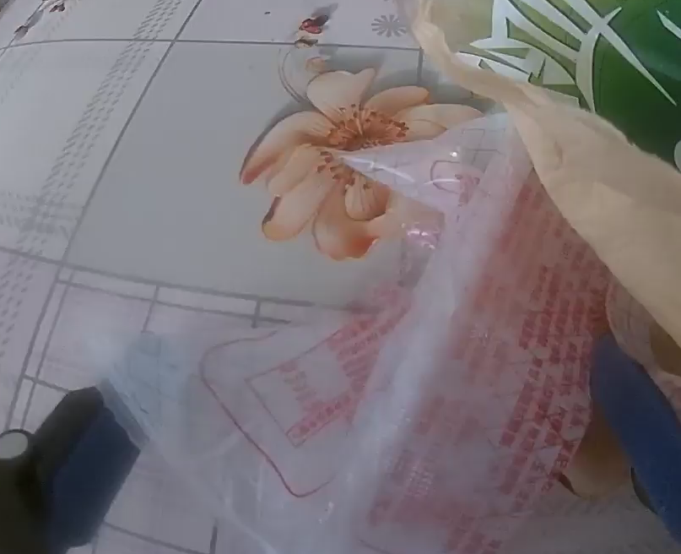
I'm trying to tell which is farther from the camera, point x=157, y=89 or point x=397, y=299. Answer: Point x=157, y=89.
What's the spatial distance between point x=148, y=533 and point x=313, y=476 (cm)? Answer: 4.5 centimeters.
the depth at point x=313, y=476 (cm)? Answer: 11.0 centimeters.
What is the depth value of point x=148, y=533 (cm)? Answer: 11.1 centimeters.
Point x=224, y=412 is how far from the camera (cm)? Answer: 12.2 centimeters.
